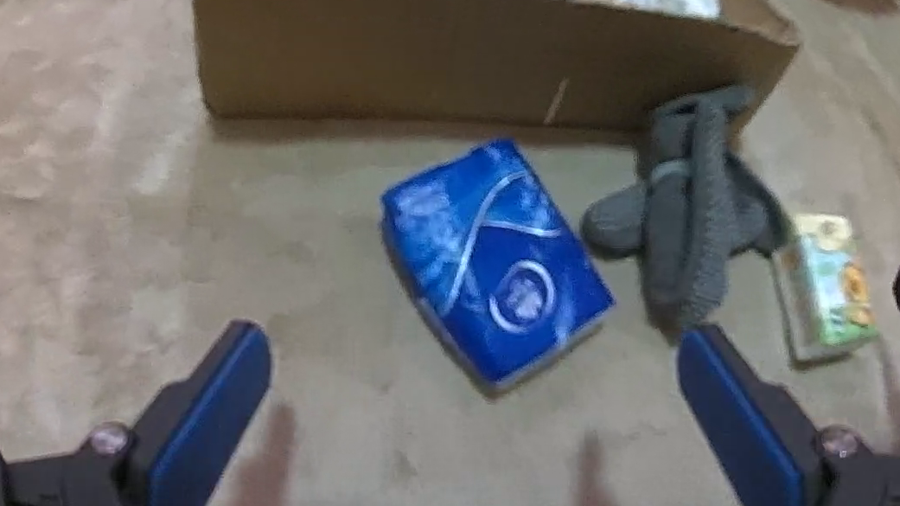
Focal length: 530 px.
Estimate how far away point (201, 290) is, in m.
0.164
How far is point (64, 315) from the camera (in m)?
0.145
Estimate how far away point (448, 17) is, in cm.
17.3
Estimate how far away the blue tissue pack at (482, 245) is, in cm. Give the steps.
Physical size ~ 7.4 cm
Opposite edges: (434, 167), (551, 358)
Size in the image = sqrt((551 - 434)**2 + (358 - 167)**2) = 224 px
Depth = focal length * physical size / size in the image = 530 * 7.4 / 224 = 17.5 cm
